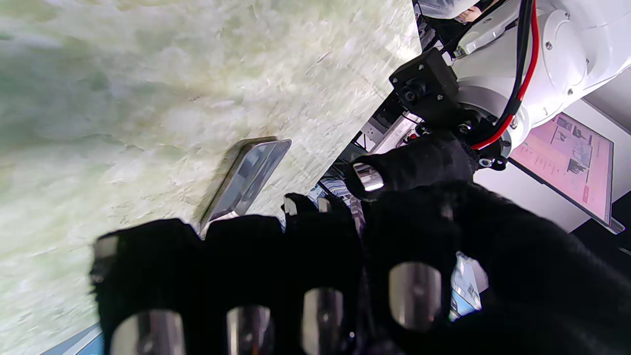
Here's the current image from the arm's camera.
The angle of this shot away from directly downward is 78°.
